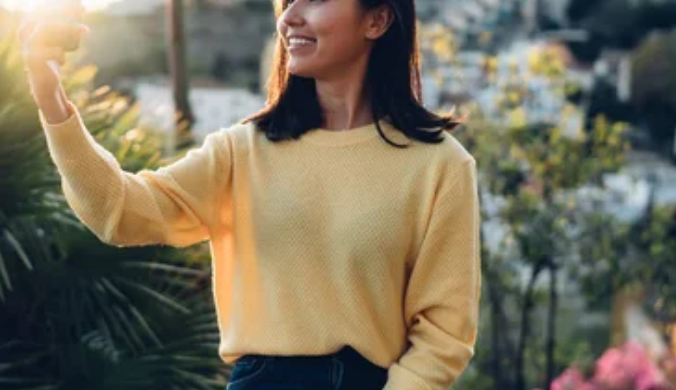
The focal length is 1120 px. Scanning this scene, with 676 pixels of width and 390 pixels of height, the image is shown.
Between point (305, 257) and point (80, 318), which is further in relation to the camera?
point (80, 318)

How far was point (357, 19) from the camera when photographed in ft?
7.44

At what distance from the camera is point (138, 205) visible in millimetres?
2096

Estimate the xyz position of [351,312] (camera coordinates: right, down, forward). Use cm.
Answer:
(3, 22, 212)

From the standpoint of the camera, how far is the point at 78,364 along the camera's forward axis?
137 inches

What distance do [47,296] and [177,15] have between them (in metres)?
3.55

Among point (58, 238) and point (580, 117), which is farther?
point (580, 117)

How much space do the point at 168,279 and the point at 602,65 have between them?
2552 inches

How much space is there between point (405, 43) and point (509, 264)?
4.40m

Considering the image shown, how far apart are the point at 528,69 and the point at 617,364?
205cm

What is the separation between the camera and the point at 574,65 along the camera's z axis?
63.5 m

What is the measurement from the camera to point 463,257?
7.14ft

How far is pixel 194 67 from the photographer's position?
68475 millimetres

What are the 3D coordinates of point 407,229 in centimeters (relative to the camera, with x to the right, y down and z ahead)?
(13, 7, 216)

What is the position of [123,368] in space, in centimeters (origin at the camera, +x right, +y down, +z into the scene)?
(-68, 55, 351)

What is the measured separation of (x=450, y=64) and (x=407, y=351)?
4.96 meters

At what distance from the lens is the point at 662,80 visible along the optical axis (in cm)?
6004

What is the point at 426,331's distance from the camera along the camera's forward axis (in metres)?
2.17

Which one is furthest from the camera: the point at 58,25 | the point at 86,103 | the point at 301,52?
the point at 86,103

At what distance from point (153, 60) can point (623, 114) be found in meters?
24.3

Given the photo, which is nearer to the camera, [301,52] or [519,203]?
[301,52]

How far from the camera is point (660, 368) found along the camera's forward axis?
723cm

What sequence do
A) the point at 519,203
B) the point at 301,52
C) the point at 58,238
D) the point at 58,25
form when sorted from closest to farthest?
the point at 58,25 < the point at 301,52 < the point at 58,238 < the point at 519,203
